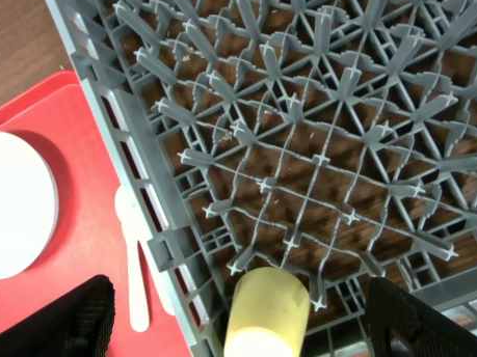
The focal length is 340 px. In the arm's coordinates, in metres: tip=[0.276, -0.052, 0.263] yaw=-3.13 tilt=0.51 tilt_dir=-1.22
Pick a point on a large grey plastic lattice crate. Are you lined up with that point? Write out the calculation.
Large grey plastic lattice crate: at (333, 117)
Going straight down, the gripper lands at: (285, 216)
Error right in the picture ≈ 0.049 m
Error up in the picture ≈ 0.103 m
Picture right, in the arm's axes = (cos(yaw), sin(yaw)) = (cos(-3.13), sin(-3.13)) = (-1.000, -0.012)
Picture up, in the arm's axes = (-sin(yaw), cos(yaw)) = (0.012, -1.000)
Move = error right · picture right + error up · picture up = 0.049 · (-1.000, -0.012) + 0.103 · (0.012, -1.000) = (-0.048, -0.104) m
Target = tip + move = (0.276, -0.052) + (-0.048, -0.104) = (0.228, -0.156) m
Distance to move = √((-0.048)² + (-0.104)²) = 0.115 m
Lined up (within 0.02 m)? 0.115 ≥ 0.02, so no
